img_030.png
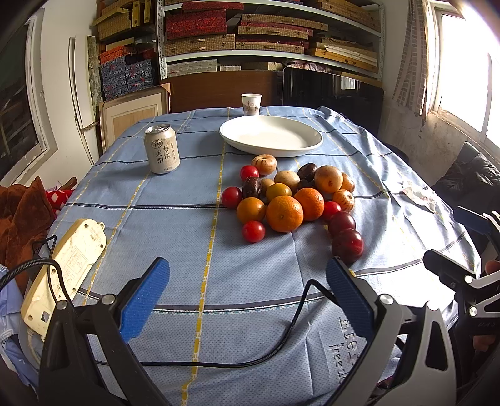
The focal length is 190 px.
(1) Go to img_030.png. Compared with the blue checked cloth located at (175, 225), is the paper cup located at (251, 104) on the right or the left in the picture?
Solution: right
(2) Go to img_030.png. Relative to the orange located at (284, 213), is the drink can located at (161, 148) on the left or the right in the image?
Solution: left
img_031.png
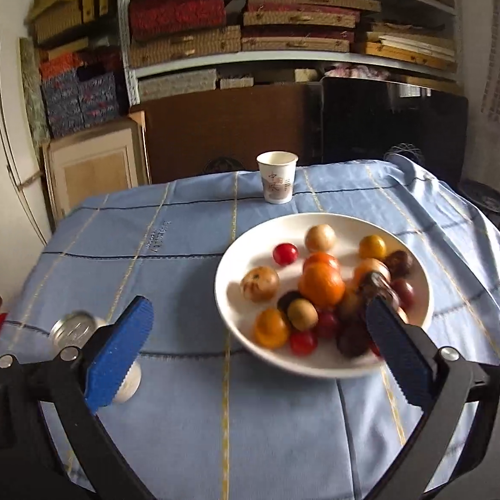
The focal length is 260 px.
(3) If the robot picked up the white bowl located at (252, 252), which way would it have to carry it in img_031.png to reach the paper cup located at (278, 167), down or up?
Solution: up
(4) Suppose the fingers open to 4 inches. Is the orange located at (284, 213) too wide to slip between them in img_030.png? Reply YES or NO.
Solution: NO
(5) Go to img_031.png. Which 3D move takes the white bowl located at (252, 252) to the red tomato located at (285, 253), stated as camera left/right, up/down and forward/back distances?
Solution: right 1.7 inches; down 0.0 inches; back 0.7 inches
